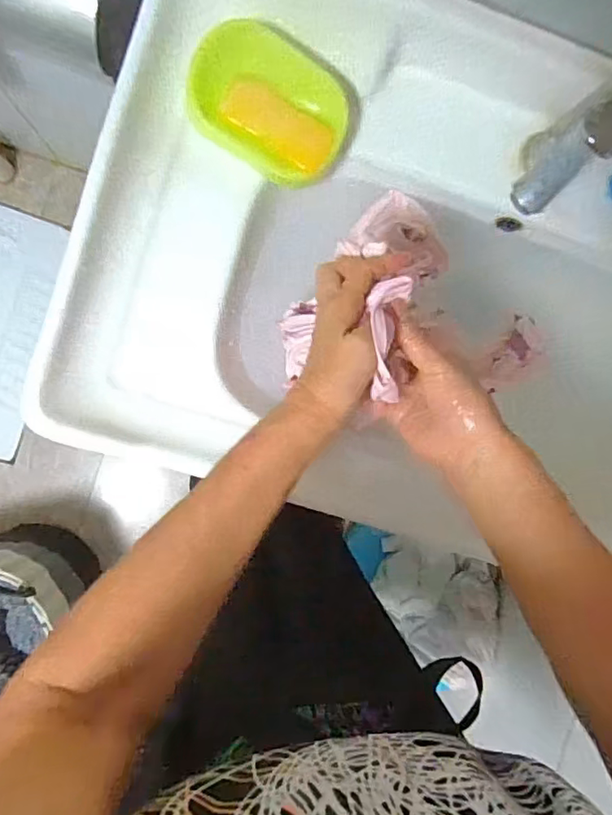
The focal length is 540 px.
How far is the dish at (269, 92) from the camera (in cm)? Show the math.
Opposite edges: (194, 52), (341, 150)
Actual size ~ 16.6 cm
Size in pixels = sqrt((341 - 194)**2 + (150 - 52)**2) = 177 px
Distance from the camera = focal length * actual size / size in pixels = 540 * 16.6 / 177 = 50.6 cm
